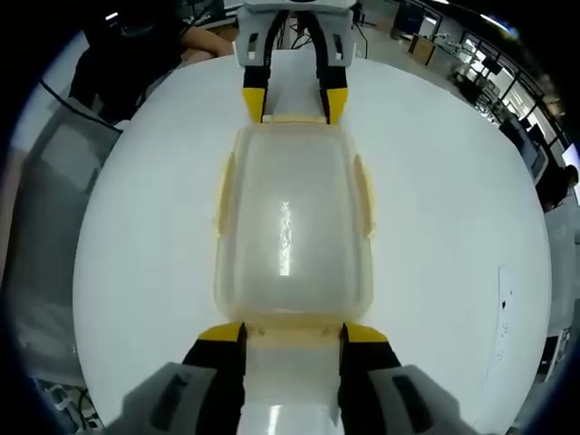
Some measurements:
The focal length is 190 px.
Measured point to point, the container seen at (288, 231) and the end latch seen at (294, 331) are 66 millimetres apart.
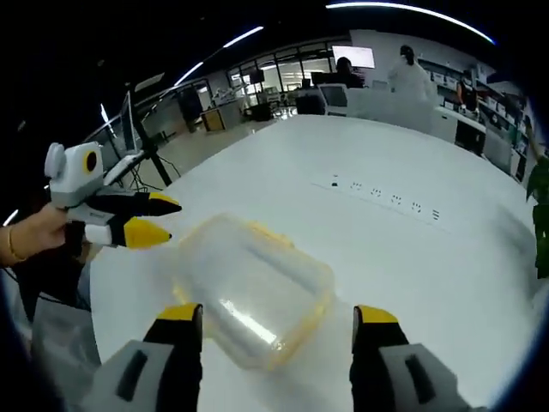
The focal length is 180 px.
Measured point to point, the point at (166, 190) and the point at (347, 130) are 684 millimetres apart.
